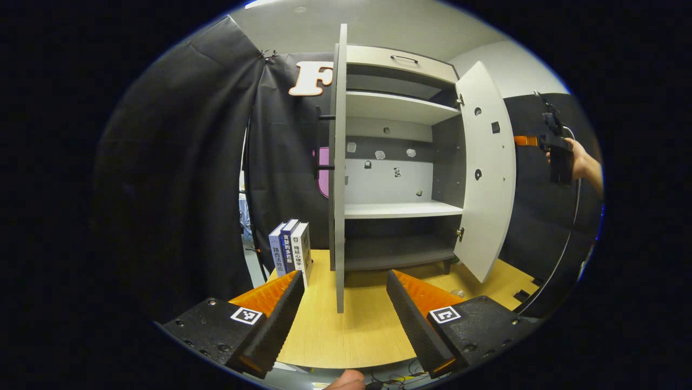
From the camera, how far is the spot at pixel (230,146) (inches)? 23.6 inches.
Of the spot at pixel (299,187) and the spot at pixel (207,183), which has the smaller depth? The spot at pixel (207,183).
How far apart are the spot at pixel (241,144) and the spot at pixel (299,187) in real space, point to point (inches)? 14.4 inches.
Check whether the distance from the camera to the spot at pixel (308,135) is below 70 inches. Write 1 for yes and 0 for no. 1
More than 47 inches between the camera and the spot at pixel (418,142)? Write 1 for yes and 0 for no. 0
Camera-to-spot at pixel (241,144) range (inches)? 25.8 inches.
